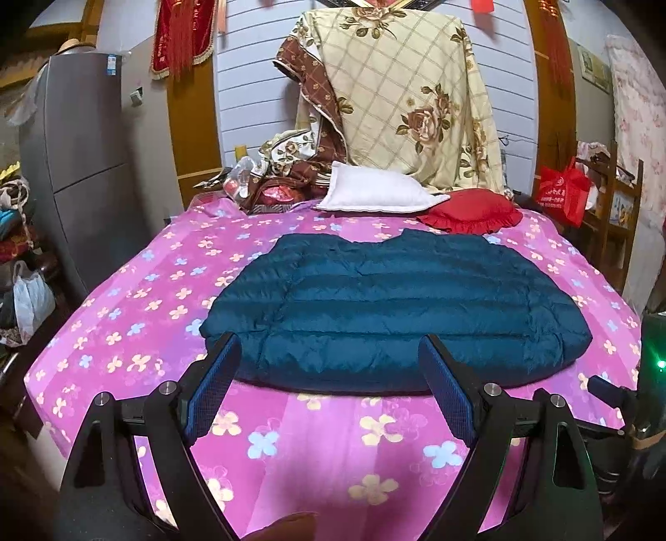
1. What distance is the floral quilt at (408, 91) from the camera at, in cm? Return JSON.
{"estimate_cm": 87.6}
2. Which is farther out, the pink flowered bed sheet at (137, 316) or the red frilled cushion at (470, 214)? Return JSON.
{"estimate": "red frilled cushion"}
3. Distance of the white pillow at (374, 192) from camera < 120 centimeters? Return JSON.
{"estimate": true}
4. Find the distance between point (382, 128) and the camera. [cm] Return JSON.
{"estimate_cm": 100.1}
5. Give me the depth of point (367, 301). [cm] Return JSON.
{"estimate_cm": 31.4}
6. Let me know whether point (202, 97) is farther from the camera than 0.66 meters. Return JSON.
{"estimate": true}
